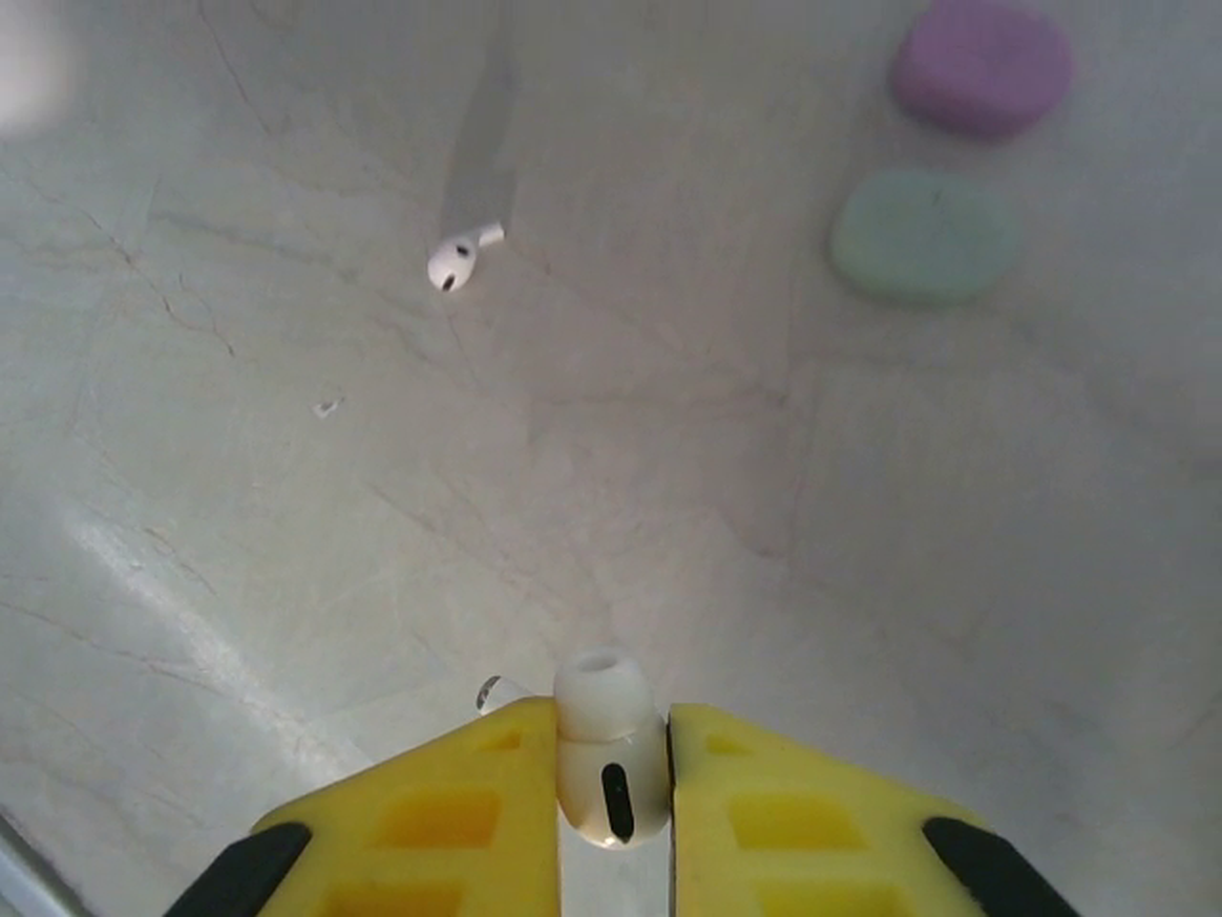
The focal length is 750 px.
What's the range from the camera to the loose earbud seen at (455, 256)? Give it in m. About 0.251 m
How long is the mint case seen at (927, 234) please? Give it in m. About 0.062 m
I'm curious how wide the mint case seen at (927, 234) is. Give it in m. About 0.044 m
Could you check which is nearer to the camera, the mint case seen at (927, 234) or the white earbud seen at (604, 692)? The white earbud
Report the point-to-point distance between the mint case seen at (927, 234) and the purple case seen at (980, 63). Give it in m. About 0.068 m
